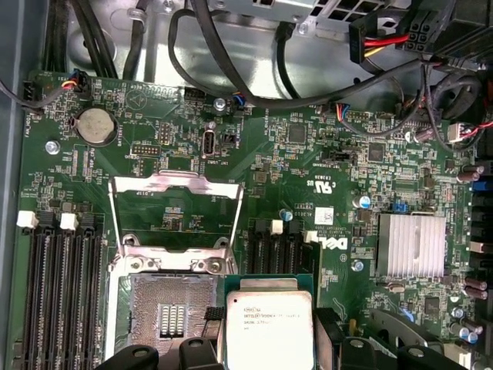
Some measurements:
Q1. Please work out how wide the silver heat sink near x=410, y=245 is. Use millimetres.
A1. The silver heat sink near x=410, y=245 measures 46 mm across.

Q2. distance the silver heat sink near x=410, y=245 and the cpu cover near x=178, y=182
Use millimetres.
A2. Taking depth into account, the silver heat sink near x=410, y=245 and the cpu cover near x=178, y=182 are 158 mm apart.

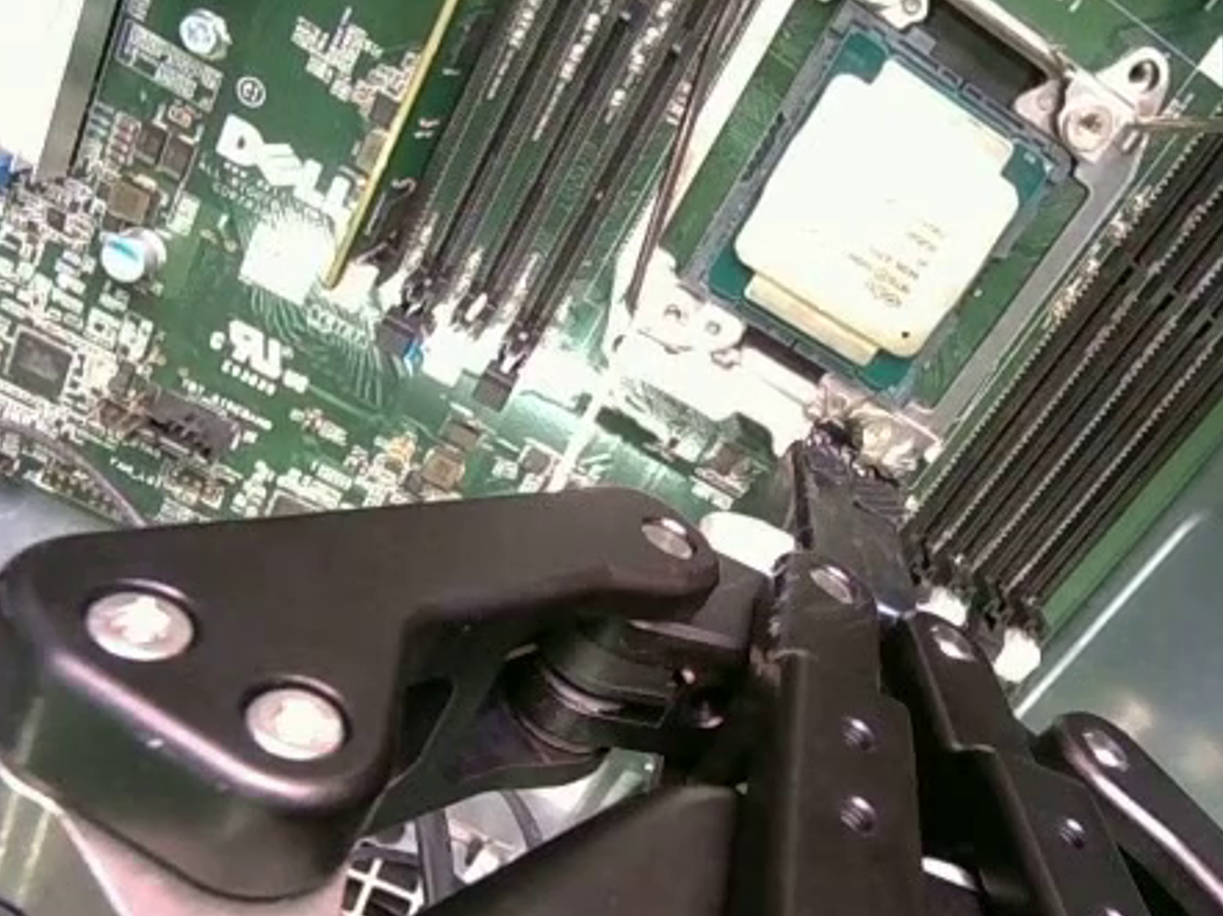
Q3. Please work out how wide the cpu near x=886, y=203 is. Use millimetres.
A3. The cpu near x=886, y=203 measures 43 mm across.

